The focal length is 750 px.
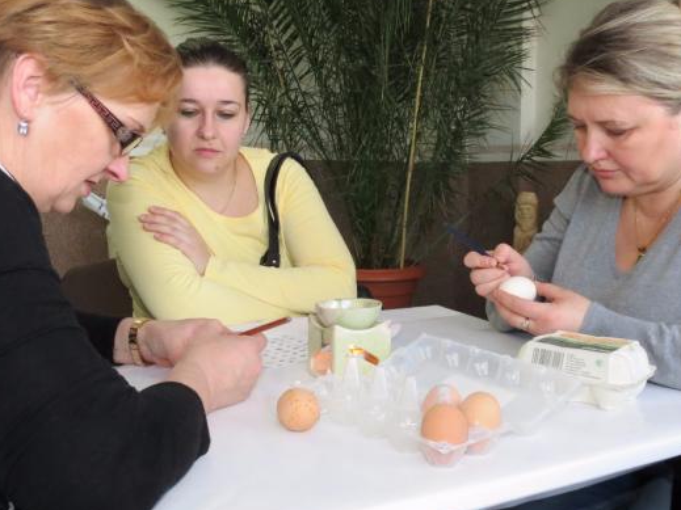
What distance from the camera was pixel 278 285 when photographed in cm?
184

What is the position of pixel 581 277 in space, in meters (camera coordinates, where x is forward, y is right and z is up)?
(1.52, 0.49, -0.05)

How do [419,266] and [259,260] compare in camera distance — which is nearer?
[259,260]

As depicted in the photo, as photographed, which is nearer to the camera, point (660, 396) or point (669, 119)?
point (660, 396)

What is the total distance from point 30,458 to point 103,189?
10.3 feet

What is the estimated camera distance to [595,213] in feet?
5.19

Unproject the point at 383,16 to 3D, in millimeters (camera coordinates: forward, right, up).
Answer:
(3420, 196, 1066)

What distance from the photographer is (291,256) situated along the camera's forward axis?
81.9 inches

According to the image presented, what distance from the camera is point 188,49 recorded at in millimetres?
1967

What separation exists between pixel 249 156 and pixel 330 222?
0.29m

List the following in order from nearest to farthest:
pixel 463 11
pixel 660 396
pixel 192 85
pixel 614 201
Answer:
pixel 660 396, pixel 614 201, pixel 192 85, pixel 463 11

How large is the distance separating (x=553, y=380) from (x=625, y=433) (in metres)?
0.13

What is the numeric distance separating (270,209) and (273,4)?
1.92 meters

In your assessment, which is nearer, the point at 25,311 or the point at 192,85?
the point at 25,311

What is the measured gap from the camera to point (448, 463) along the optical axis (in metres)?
0.82

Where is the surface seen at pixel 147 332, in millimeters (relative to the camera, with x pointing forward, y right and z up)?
(1305, -333, -135)

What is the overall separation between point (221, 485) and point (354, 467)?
0.15 m

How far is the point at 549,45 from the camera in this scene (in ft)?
15.5

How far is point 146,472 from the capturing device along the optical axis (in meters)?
0.71

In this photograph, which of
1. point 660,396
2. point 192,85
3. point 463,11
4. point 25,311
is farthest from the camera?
point 463,11

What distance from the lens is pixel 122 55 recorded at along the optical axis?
93cm

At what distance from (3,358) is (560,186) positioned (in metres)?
4.39

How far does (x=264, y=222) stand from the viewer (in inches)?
80.5
